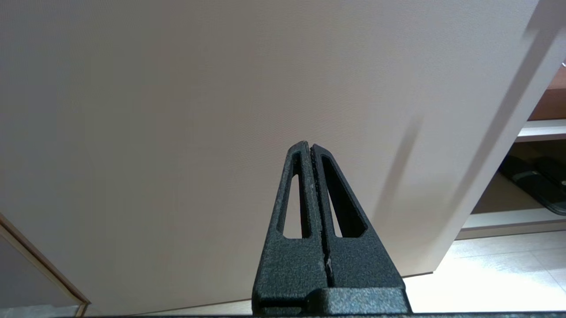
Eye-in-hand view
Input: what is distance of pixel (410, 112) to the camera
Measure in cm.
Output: 46.3 cm
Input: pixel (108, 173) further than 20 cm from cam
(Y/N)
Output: Y
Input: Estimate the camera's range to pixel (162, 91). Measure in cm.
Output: 39.0 cm
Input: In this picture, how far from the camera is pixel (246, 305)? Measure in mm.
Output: 781 mm
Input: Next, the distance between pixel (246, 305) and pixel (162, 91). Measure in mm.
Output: 628 mm
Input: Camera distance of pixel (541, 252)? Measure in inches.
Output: 34.9 in
